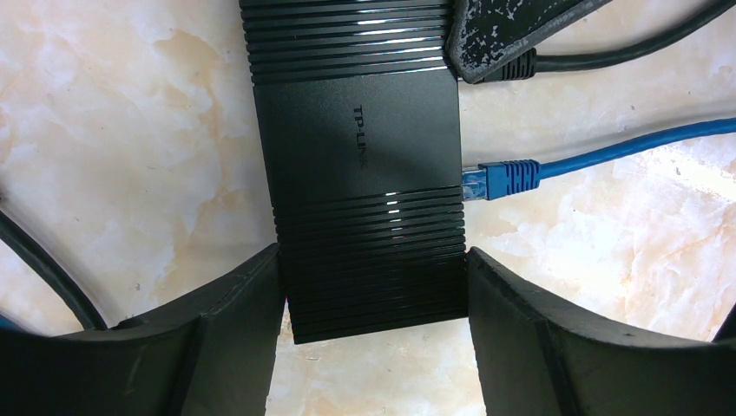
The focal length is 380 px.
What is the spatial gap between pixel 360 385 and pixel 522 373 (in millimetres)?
104

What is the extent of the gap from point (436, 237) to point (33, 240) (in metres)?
0.145

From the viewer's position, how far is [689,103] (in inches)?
6.40

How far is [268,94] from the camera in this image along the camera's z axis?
0.114 metres

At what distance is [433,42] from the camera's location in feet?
0.384

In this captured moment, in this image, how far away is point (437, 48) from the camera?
0.118 m

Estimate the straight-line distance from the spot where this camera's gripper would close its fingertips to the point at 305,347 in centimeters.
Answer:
5.3

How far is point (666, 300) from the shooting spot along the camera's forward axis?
0.606 ft

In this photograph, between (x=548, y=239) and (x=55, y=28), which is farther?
(x=548, y=239)

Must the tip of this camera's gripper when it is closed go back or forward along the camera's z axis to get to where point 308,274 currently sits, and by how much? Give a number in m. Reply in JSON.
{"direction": "back", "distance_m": 0.022}

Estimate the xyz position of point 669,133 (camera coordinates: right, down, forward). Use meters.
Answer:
(0.127, -0.032, 0.159)

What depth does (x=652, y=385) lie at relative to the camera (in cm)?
4.9

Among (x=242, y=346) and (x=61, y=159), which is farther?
(x=61, y=159)

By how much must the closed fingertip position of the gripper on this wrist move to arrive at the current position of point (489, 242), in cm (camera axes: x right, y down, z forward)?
(5.1, -0.4, 1.5)

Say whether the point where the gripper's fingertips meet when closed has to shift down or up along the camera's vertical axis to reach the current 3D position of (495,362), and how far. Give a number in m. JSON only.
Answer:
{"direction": "down", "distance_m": 0.025}

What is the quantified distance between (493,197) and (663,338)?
0.262ft

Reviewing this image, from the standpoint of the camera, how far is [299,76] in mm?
114

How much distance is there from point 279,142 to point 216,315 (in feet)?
0.185

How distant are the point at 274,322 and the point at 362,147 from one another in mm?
67

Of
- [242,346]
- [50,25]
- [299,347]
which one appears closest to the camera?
[242,346]

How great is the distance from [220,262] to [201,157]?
0.042 meters

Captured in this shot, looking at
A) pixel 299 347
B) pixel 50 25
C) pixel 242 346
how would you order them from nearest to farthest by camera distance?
1. pixel 242 346
2. pixel 50 25
3. pixel 299 347

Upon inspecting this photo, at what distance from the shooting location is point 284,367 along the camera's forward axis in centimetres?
16.4

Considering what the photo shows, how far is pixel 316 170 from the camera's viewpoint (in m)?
0.121

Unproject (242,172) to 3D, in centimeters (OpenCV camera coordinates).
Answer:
(-5.1, -1.4, 14.4)

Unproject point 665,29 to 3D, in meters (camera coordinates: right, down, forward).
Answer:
(0.121, -0.074, 0.153)

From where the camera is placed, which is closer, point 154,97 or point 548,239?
point 154,97
